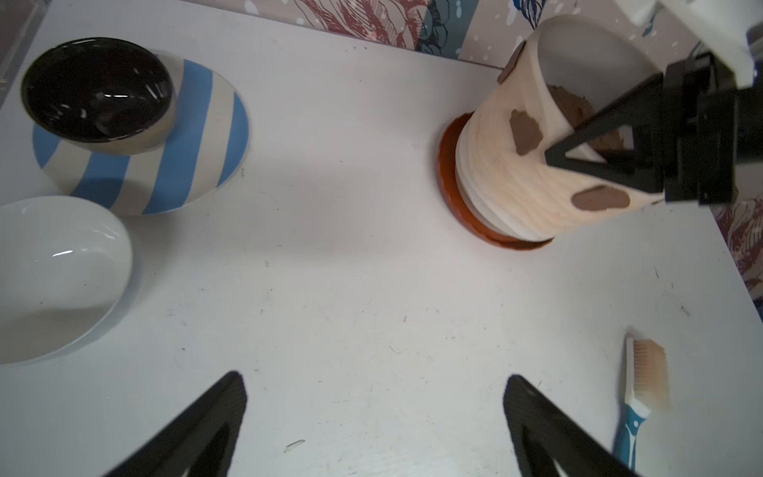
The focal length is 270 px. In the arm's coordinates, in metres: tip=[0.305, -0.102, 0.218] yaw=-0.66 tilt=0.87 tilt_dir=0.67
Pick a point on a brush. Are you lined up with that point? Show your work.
Brush: pixel (645, 371)
Going straight down, the gripper lands at: (324, 357)
Gap right in the picture ≈ 0.409 m
Gap up in the picture ≈ -0.022 m
Picture right, in the arm's axes = (cos(yaw), sin(yaw)) = (cos(-0.66), sin(-0.66)) = (0.790, -0.613)
Picture up, in the arm's axes = (-sin(yaw), cos(yaw)) = (0.613, 0.790)
Move = gap right * picture right + gap up * picture up = 0.409 * (0.790, -0.613) + (-0.022) * (0.613, 0.790) = (0.310, -0.268) m
Goal = tip + move = (0.305, -0.102) + (0.310, -0.268) = (0.615, -0.370) m
Distance to move = sqrt(0.310^2 + (-0.268)^2) = 0.410 m
Lined up (within 0.02 m)? 0.410 >= 0.02, so no
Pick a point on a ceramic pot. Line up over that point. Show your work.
Ceramic pot: pixel (507, 181)
Going straight down, the gripper lands at: (324, 357)
Gap right in the picture ≈ 0.177 m
Gap up in the picture ≈ 0.167 m
Picture right, in the arm's axes = (cos(yaw), sin(yaw)) = (cos(-0.66), sin(-0.66)) = (0.790, -0.613)
Picture up, in the arm's axes = (-sin(yaw), cos(yaw)) = (0.613, 0.790)
Move = gap right * picture right + gap up * picture up = 0.177 * (0.790, -0.613) + 0.167 * (0.613, 0.790) = (0.242, 0.023) m
Goal = tip + move = (0.305, -0.102) + (0.242, 0.023) = (0.547, -0.079) m
Distance to move = sqrt(0.242^2 + 0.023^2) = 0.243 m
Lined up already (within 0.02 m)? 0.243 >= 0.02, so no
